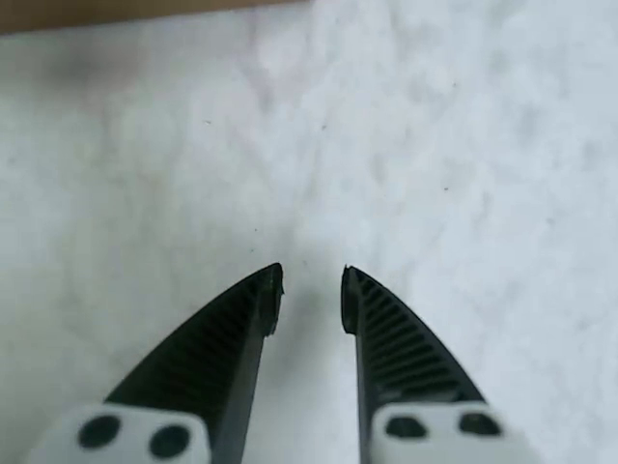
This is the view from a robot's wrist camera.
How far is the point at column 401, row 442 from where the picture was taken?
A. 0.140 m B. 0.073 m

B

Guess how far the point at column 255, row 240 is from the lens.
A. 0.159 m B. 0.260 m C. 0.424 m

A

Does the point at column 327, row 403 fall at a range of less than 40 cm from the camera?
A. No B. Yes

B

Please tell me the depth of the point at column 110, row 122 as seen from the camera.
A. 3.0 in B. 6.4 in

B

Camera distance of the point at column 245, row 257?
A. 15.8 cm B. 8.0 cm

A

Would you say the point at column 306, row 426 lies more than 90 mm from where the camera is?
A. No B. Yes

B

